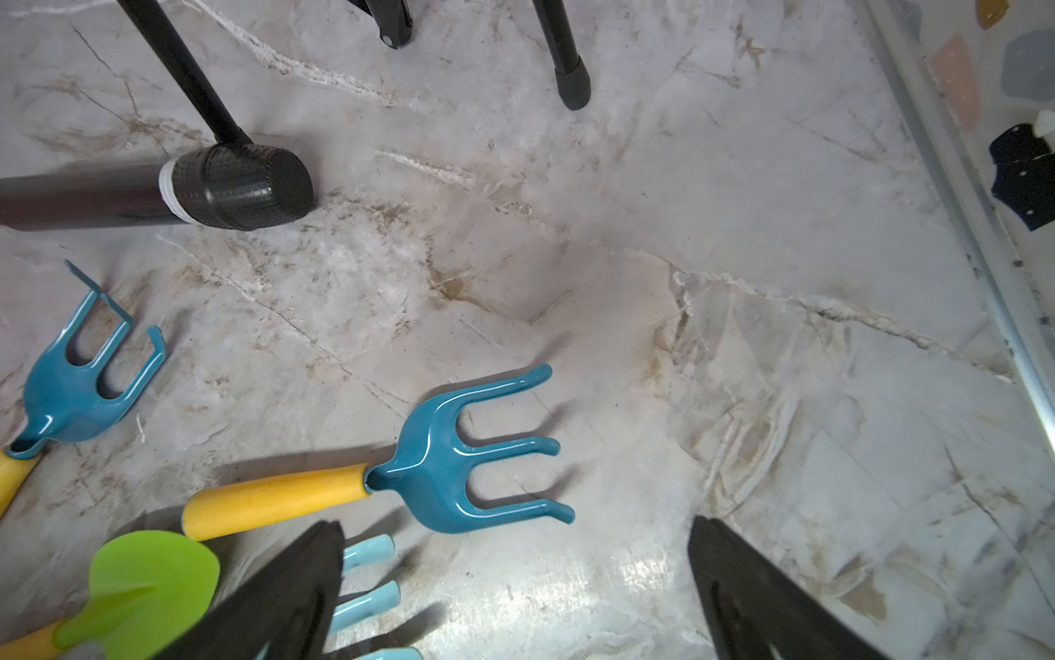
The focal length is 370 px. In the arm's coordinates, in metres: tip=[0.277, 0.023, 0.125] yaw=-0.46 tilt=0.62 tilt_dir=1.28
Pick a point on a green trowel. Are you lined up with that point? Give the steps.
Green trowel: pixel (155, 571)
Spot straight below the gripper: (545, 457)
Error right in the image: about -0.232 m
Error up in the image: about -0.068 m
Image right, in the arm's axes = (cos(yaw), sin(yaw)) = (cos(-0.46), sin(-0.46)) = (0.896, -0.444)
Image up, in the arm's axes = (-sin(yaw), cos(yaw)) = (0.444, 0.896)
Move = error right * image right + error up * image up = -0.232 * (0.896, -0.444) + (-0.068) * (0.444, 0.896) = (-0.238, 0.042) m
New position = tip + move = (0.277, 0.023) + (-0.238, 0.042) = (0.039, 0.065) m
Length of the move = sqrt((-0.238)^2 + 0.042^2) = 0.242 m
Lined up (within 0.02 m)? 0.242 >= 0.02, so no
